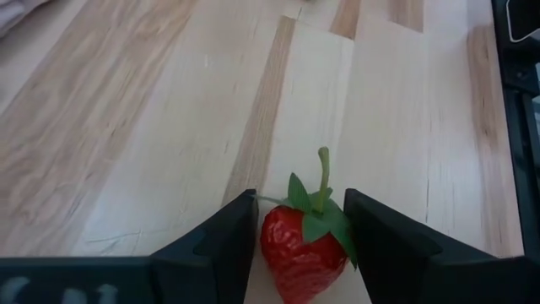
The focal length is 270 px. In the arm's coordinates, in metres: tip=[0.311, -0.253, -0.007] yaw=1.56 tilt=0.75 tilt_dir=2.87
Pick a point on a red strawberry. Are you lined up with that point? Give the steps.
Red strawberry: at (303, 248)
Going straight down, the gripper lands at: (298, 202)
Gap right in the picture ≈ -0.004 m
Gap up in the picture ≈ -0.018 m
Picture right, in the arm's axes = (cos(yaw), sin(yaw)) = (cos(1.56), sin(1.56)) = (0.011, 1.000)
Picture up, in the arm's axes = (-sin(yaw), cos(yaw)) = (-1.000, 0.011)
Move = gap right × picture right + gap up × picture up = -0.004 × (0.011, 1.000) + (-0.018) × (-1.000, 0.011) = (0.018, -0.004) m
Target = tip + move = (0.311, -0.253) + (0.018, -0.004) = (0.329, -0.257) m
Length of the move = √(0.018² + (-0.004)²) = 0.018 m
Lined up (within 0.02 m)? 0.018 < 0.02, so yes
